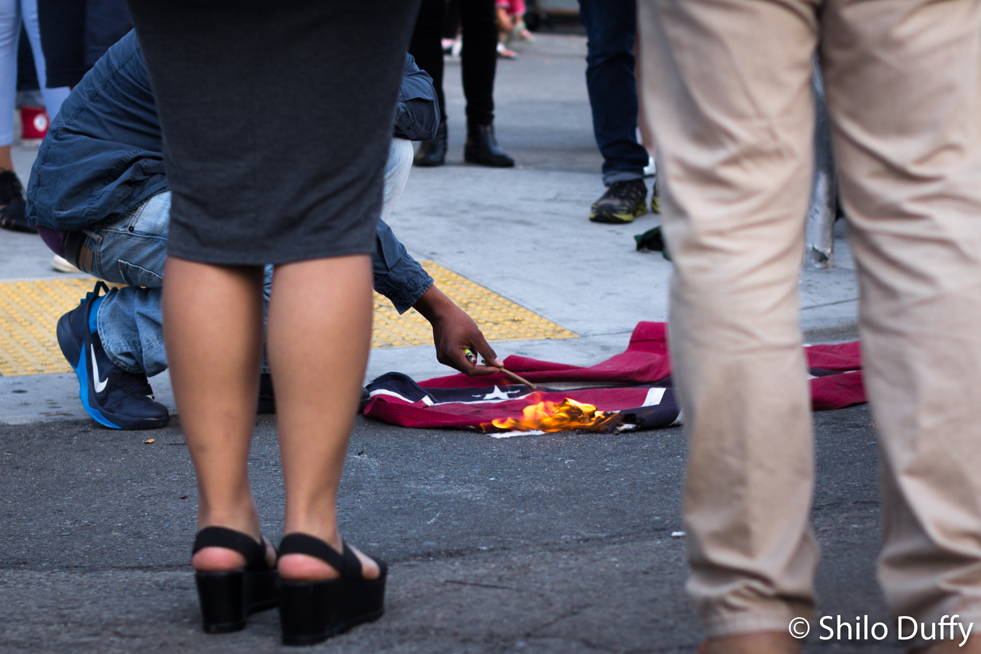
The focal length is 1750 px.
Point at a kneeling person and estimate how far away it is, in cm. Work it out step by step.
Pixel: (130, 236)
Edges: (28, 217), (479, 331)
Apparent span = sqrt((479 - 28)^2 + (331 - 217)^2) = 465 px
True span: about 85.5 cm
Depth = focal length * true span / apparent span = 1750 * 85.5 / 465 = 321.8 cm
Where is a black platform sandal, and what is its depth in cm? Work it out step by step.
Pixel: (329, 595)
Edges: (279, 621), (384, 563)
Apparent span = sqrt((384 - 279)^2 + (621 - 563)^2) = 120 px
True span: about 16.0 cm
Depth = focal length * true span / apparent span = 1750 * 16.0 / 120 = 233.3 cm
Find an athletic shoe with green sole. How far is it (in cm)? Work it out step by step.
Pixel: (621, 203)
Edges: (589, 219), (646, 188)
Apparent span = sqrt((646 - 589)^2 + (219 - 188)^2) = 65 px
True span: about 18.3 cm
Depth = focal length * true span / apparent span = 1750 * 18.3 / 65 = 492.7 cm
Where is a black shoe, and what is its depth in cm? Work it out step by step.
Pixel: (106, 377)
Edges: (67, 313), (141, 428)
Apparent span = sqrt((141 - 67)^2 + (428 - 313)^2) = 137 px
True span: about 25.8 cm
Depth = focal length * true span / apparent span = 1750 * 25.8 / 137 = 329.6 cm
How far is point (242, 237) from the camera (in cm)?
232.3
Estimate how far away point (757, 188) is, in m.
2.172
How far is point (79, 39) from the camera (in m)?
4.436
